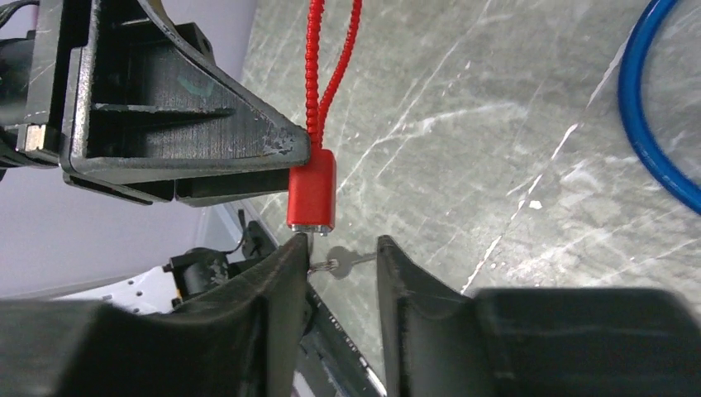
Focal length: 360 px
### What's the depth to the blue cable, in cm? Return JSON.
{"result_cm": 21.4}

